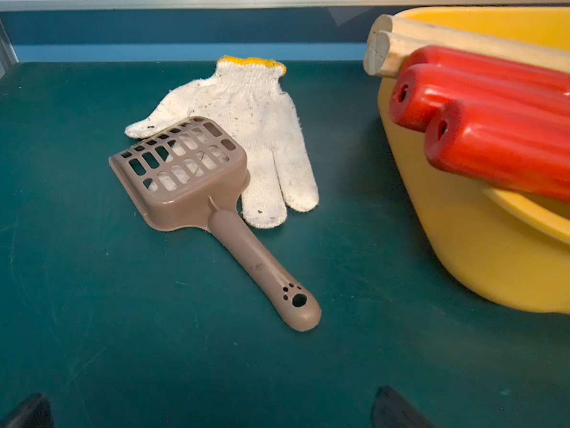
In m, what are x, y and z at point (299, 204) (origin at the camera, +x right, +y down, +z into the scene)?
(0.008, -0.006, 0.232)

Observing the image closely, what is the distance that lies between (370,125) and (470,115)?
176 mm

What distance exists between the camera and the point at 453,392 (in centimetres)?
17.7

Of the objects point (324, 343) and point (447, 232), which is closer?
point (324, 343)

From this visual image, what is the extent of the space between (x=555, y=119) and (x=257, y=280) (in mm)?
143

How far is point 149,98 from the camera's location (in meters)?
0.302

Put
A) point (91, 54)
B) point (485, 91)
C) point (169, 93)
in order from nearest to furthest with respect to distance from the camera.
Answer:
point (485, 91) < point (169, 93) < point (91, 54)

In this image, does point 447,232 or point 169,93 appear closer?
point 447,232

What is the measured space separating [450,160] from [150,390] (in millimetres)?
162

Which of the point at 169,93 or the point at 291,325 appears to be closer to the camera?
the point at 291,325

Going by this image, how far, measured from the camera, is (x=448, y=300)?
0.689ft

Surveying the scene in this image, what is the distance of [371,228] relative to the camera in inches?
9.27

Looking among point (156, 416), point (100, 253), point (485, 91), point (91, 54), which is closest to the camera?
point (156, 416)

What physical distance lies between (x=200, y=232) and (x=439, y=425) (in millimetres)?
152

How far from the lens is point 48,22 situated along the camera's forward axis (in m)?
0.310

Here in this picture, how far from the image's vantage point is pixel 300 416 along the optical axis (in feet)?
0.509

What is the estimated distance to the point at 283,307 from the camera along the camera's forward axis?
0.585 ft

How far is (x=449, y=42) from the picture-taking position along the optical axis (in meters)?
0.214

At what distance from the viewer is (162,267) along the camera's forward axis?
0.188 meters

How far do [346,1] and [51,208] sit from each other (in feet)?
1.011

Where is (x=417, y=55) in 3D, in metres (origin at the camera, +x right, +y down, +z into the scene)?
(0.064, -0.076, 0.186)

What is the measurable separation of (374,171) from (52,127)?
11.16 inches

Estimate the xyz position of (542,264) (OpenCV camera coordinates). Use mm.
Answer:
(104, 20, 164)
